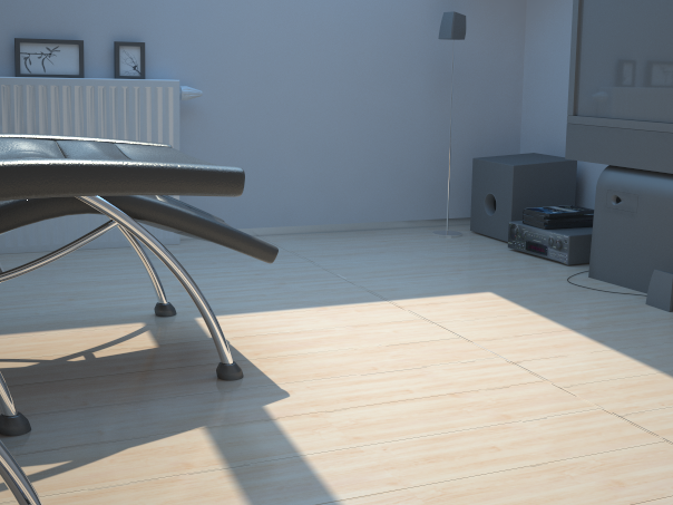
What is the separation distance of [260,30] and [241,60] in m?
0.18

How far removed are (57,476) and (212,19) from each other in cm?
315

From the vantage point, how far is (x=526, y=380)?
9.34 ft

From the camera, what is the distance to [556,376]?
114 inches

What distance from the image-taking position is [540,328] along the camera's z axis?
11.2 ft

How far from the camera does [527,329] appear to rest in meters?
3.40

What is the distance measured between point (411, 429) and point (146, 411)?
2.22ft

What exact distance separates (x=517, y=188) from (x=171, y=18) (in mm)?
1919

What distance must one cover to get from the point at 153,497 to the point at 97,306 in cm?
168

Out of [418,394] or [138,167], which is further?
[418,394]

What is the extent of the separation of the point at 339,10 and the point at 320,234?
118 centimetres

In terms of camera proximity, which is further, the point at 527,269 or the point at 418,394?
the point at 527,269

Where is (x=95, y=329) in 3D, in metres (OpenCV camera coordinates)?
(-0.80, 0.25, 3.33)

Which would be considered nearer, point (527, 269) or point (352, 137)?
point (527, 269)

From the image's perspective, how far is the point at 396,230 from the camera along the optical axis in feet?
17.8

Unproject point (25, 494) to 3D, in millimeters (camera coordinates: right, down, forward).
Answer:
(-509, 395, 1670)

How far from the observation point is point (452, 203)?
5.59m

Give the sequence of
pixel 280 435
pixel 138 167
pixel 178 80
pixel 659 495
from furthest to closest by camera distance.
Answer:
1. pixel 178 80
2. pixel 280 435
3. pixel 659 495
4. pixel 138 167

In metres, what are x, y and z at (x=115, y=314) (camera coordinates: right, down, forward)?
(-0.77, 0.22, 3.52)

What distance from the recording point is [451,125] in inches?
205

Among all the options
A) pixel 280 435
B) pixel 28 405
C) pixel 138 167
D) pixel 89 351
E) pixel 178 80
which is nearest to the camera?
pixel 138 167

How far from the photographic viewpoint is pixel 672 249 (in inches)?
151

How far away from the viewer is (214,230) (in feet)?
9.21
